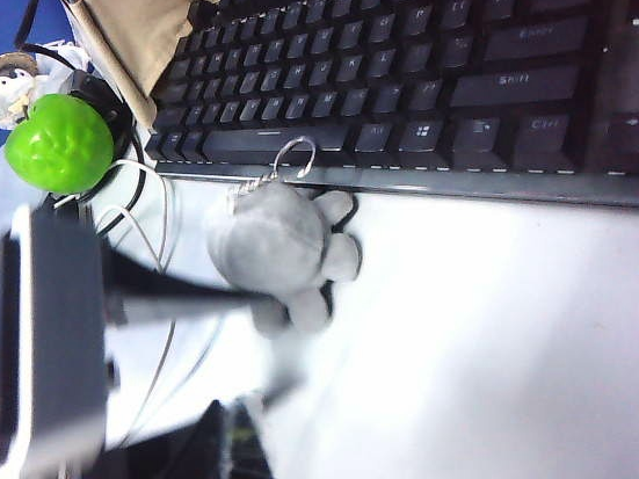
1. which way does the keyboard at (420, 51) need to move to get to the octopus at (281, 247)? left or right?
left
2. To put the octopus at (281, 247) at the keyboard at (420, 51), which way in the frame must it move? Answer with up or down.
up
3. Would the fingertips stop short of being level with the keyboard at (420, 51) if the gripper moved 7 centimeters the way it points? Write 1 for yes and 0 for no.
1
